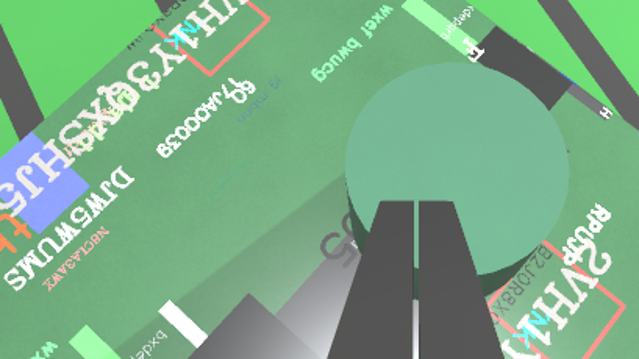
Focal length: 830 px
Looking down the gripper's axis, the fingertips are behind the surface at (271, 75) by 0.106 metres.
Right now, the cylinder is 0.064 metres from the gripper tips.
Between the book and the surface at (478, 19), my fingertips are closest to the book.
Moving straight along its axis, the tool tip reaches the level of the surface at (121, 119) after 0.092 metres.
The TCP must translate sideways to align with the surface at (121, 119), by 0.085 metres to the left.
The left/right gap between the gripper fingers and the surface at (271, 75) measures 0.043 metres to the left.
